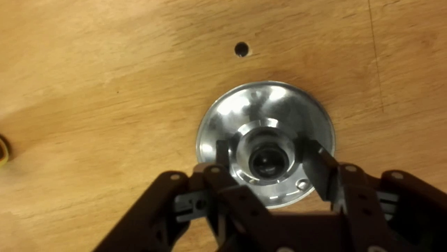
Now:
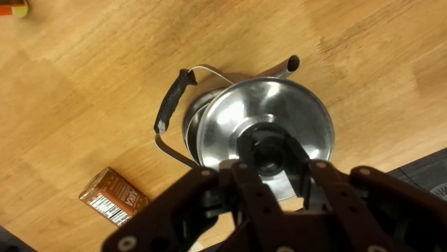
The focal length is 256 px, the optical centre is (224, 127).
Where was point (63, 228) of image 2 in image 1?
out of view
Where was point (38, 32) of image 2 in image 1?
[12, 184]
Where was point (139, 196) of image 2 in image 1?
out of view
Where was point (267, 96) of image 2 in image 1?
moved
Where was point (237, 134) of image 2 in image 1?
moved
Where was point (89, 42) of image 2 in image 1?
[77, 213]
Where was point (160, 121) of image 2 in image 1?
out of view
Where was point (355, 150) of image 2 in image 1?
out of view
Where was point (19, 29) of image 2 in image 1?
out of view
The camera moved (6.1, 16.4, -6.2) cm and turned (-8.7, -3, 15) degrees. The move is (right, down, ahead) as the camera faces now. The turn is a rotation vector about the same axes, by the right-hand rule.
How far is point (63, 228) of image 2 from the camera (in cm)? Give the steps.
In image 1: out of view, so can't triangulate
Depth ~ 43.6 cm
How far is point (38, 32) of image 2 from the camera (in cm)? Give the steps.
In image 1: (12, 184)
Lens distortion: small
With the camera's turn undone = (12, 184) rotated by (8.7, 3, -15) degrees = (56, 190)
Shift in y = 190 - 32 = 158 px
Pixels from centre = 190 - 127 = 63 px
Depth = (focal length * move down - pixels from centre * move ahead) / shift = (256 * 16.4 - 63 * (-6.2)) / 158 = (4198.4 - (-390.6)) / 158 = 4589 / 158 = 29.0 cm
